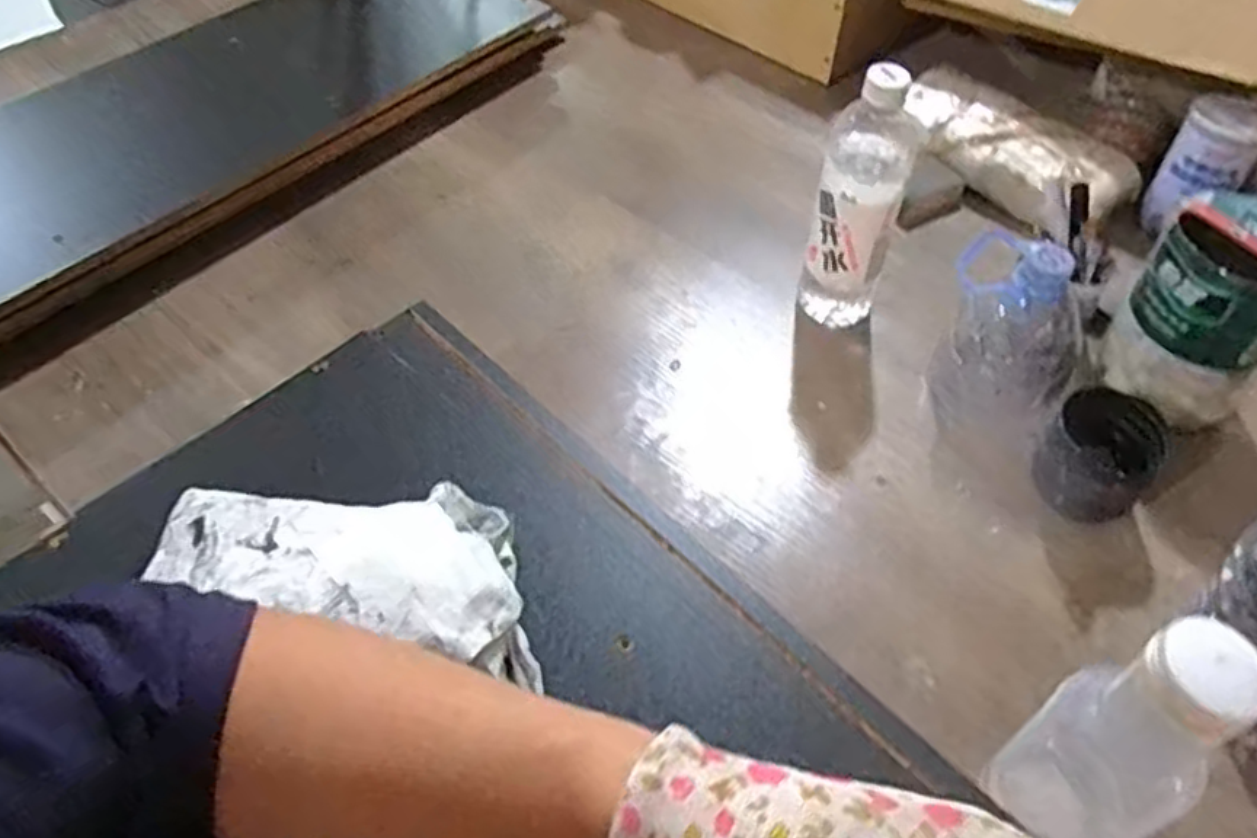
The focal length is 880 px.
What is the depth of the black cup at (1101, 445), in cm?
59.9
